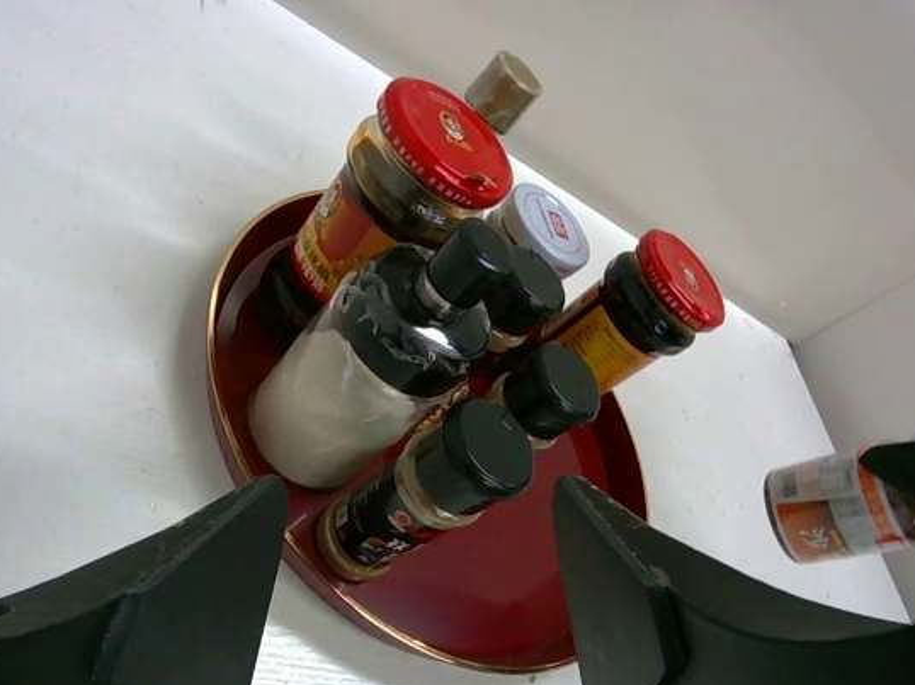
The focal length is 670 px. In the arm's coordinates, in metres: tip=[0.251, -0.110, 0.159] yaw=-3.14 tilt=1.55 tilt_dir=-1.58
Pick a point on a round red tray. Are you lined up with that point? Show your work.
Round red tray: at (475, 602)
Spot straight below the gripper: (182, 663)
Gap right in the image ~ 0.136 m
Gap up in the image ~ 0.056 m
Image right, in the arm's axes = (cos(yaw), sin(yaw)) = (cos(-3.14), sin(-3.14)) = (-1.000, -0.002)
Image up, in the arm's axes = (-sin(yaw), cos(yaw)) = (0.002, -1.000)
Move = gap right * image right + gap up * image up = 0.136 * (-1.000, -0.002) + 0.056 * (0.002, -1.000) = (-0.136, -0.056) m
Target = tip + move = (0.251, -0.110) + (-0.136, -0.056) = (0.115, -0.166) m
Length of the move = sqrt((-0.136)**2 + (-0.056)**2) = 0.147 m
Lined up (within 0.02 m)? 0.147 >= 0.02, so no
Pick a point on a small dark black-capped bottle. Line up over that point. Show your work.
Small dark black-capped bottle: at (471, 463)
Spot straight below the gripper: (182, 663)
Gap right in the image ~ 0.049 m
Gap up in the image ~ 0.049 m
Image right, in the arm's axes = (cos(yaw), sin(yaw)) = (cos(-3.14), sin(-3.14)) = (-1.000, -0.002)
Image up, in the arm's axes = (-sin(yaw), cos(yaw)) = (0.002, -1.000)
Move = gap right * image right + gap up * image up = 0.049 * (-1.000, -0.002) + 0.049 * (0.002, -1.000) = (-0.049, -0.049) m
Target = tip + move = (0.251, -0.110) + (-0.049, -0.049) = (0.202, -0.159) m
Length of the move = sqrt((-0.049)**2 + (-0.049)**2) = 0.069 m
Lined up already (within 0.02 m)? 0.069 >= 0.02, so no
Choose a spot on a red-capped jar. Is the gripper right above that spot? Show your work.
Red-capped jar: at (657, 296)
Spot straight below the gripper: (182, 663)
Gap right in the image ~ 0.159 m
Gap up in the image ~ 0.188 m
Image right, in the arm's axes = (cos(yaw), sin(yaw)) = (cos(-3.14), sin(-3.14)) = (-1.000, -0.002)
Image up, in the arm's axes = (-sin(yaw), cos(yaw)) = (0.002, -1.000)
Move = gap right * image right + gap up * image up = 0.159 * (-1.000, -0.002) + 0.188 * (0.002, -1.000) = (-0.159, -0.188) m
Target = tip + move = (0.251, -0.110) + (-0.159, -0.188) = (0.092, -0.298) m
Length of the move = sqrt((-0.159)**2 + (-0.188)**2) = 0.246 m
Lined up (within 0.02 m)? 0.246 >= 0.02, so no
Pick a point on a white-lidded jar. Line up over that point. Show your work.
White-lidded jar: at (531, 216)
Spot straight below the gripper: (182, 663)
Gap right in the image ~ 0.100 m
Gap up in the image ~ 0.239 m
Image right, in the arm's axes = (cos(yaw), sin(yaw)) = (cos(-3.14), sin(-3.14)) = (-1.000, -0.002)
Image up, in the arm's axes = (-sin(yaw), cos(yaw)) = (0.002, -1.000)
Move = gap right * image right + gap up * image up = 0.100 * (-1.000, -0.002) + 0.239 * (0.002, -1.000) = (-0.100, -0.239) m
Target = tip + move = (0.251, -0.110) + (-0.100, -0.239) = (0.151, -0.349) m
Length of the move = sqrt((-0.100)**2 + (-0.239)**2) = 0.259 m
Lined up already (within 0.02 m)? 0.259 >= 0.02, so no
